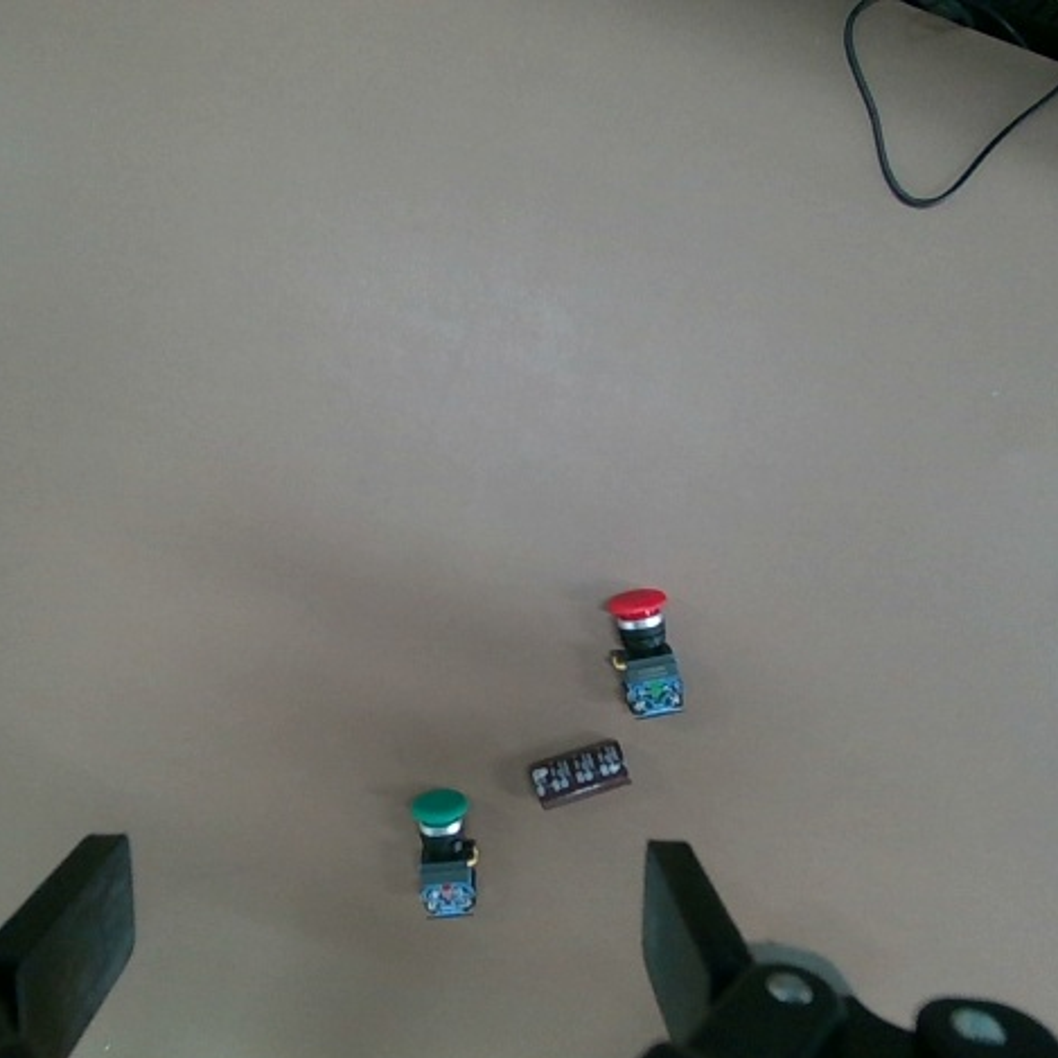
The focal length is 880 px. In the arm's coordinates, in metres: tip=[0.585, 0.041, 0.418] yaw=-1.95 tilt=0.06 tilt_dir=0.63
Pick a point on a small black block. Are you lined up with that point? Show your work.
Small black block: at (583, 779)
Going straight down, the gripper lands at: (466, 582)
Error right in the picture ≈ 0.076 m
Error up in the picture ≈ -0.128 m
Picture right, in the arm's axes = (cos(yaw), sin(yaw)) = (cos(-1.95), sin(-1.95)) = (-0.370, -0.929)
Picture up, in the arm's axes = (-sin(yaw), cos(yaw)) = (0.929, -0.370)
Move = error right × picture right + error up × picture up = 0.076 × (-0.370, -0.929) + (-0.128) × (0.929, -0.370) = (-0.147, -0.023) m
New position = tip + move = (0.585, 0.041) + (-0.147, -0.023) = (0.438, 0.018) m
Length of the move = √((-0.147)² + (-0.023)²) = 0.149 m
Lined up (within 0.02 m)? 0.149 ≥ 0.02, so no
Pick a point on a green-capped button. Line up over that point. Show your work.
Green-capped button: at (445, 847)
Going straight down, the gripper lands at: (466, 582)
Error right in the picture ≈ -0.015 m
Error up in the picture ≈ -0.176 m
Picture right, in the arm's axes = (cos(yaw), sin(yaw)) = (cos(-1.95), sin(-1.95)) = (-0.370, -0.929)
Picture up, in the arm's axes = (-sin(yaw), cos(yaw)) = (0.929, -0.370)
Move = error right × picture right + error up × picture up = -0.015 × (-0.370, -0.929) + (-0.176) × (0.929, -0.370) = (-0.158, 0.079) m
New position = tip + move = (0.585, 0.041) + (-0.158, 0.079) = (0.427, 0.120) m
Length of the move = √((-0.158)² + 0.079²) = 0.177 m
Lined up before the move (within 0.02 m)? 0.177 ≥ 0.02, so no
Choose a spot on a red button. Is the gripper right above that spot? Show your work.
Red button: at (639, 644)
Going straight down, the gripper lands at: (466, 582)
Error right in the picture ≈ 0.112 m
Error up in the picture ≈ -0.037 m
Picture right, in the arm's axes = (cos(yaw), sin(yaw)) = (cos(-1.95), sin(-1.95)) = (-0.370, -0.929)
Picture up, in the arm's axes = (-sin(yaw), cos(yaw)) = (0.929, -0.370)
Move = error right × picture right + error up × picture up = 0.112 × (-0.370, -0.929) + (-0.037) × (0.929, -0.370) = (-0.076, -0.090) m
New position = tip + move = (0.585, 0.041) + (-0.076, -0.090) = (0.509, -0.049) m
Length of the move = √((-0.076)² + (-0.090)²) = 0.118 m
Lined up (within 0.02 m)? 0.118 ≥ 0.02, so no
